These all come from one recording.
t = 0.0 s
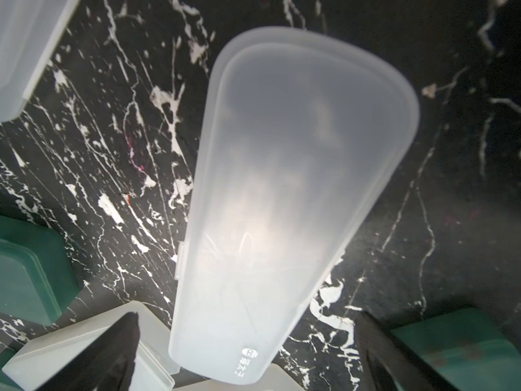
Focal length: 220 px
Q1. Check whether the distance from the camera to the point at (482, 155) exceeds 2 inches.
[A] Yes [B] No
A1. A

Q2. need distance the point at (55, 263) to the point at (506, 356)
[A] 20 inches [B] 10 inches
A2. B

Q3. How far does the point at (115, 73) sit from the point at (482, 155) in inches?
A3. 6 inches

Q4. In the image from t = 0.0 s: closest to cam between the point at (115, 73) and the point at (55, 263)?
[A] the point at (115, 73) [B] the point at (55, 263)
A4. A

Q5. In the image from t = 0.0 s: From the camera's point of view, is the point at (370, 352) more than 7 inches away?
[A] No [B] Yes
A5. A

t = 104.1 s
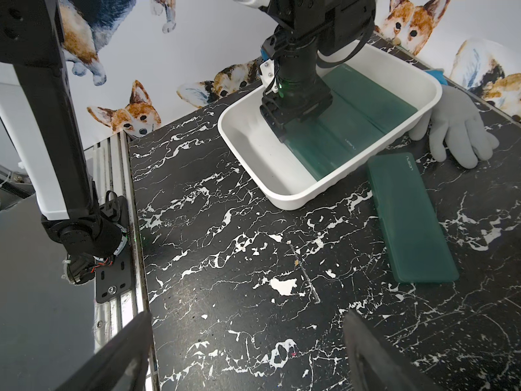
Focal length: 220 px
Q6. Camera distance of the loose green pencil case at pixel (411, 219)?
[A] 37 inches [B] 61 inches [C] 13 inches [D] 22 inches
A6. C

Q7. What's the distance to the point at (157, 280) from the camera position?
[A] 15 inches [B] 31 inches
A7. A

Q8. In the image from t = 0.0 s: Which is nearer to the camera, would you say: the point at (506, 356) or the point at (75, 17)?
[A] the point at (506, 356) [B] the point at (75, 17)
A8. B

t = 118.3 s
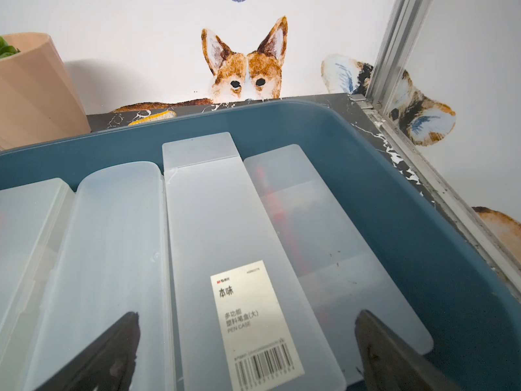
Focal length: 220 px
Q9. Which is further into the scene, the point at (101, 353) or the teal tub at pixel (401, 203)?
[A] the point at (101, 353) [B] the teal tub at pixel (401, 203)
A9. B

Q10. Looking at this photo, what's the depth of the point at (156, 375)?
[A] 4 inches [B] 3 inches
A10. A

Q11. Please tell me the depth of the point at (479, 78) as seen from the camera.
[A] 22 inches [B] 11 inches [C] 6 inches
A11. B

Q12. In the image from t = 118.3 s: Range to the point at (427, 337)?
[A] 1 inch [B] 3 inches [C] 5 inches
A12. C

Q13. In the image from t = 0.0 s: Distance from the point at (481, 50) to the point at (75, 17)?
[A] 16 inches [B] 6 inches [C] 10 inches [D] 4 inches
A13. B

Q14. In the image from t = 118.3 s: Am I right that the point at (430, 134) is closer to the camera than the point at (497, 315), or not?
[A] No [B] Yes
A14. A

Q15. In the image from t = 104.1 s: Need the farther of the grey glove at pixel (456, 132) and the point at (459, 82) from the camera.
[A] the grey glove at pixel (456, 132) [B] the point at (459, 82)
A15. B

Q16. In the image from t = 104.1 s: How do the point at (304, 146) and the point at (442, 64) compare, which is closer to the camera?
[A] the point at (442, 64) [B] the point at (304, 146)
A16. B

